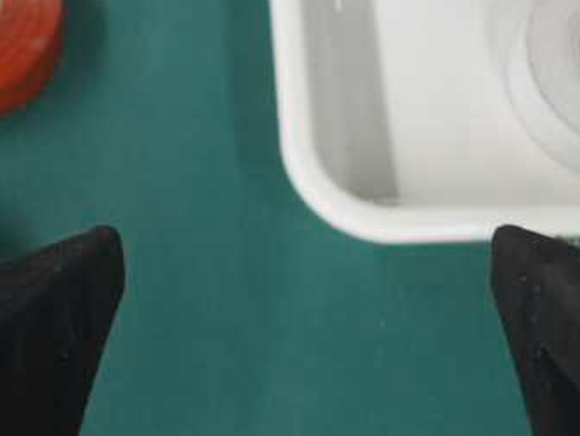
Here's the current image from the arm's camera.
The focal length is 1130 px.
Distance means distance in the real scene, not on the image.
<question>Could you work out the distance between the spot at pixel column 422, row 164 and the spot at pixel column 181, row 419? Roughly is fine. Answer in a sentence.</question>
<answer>I get 115 mm.</answer>
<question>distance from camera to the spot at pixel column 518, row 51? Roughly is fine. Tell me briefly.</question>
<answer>379 mm.</answer>
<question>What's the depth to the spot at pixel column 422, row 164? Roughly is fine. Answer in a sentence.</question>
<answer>It's roughly 372 mm from the lens.</answer>
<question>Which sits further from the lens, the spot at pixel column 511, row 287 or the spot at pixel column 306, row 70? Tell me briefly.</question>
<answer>The spot at pixel column 306, row 70, I'd say.</answer>
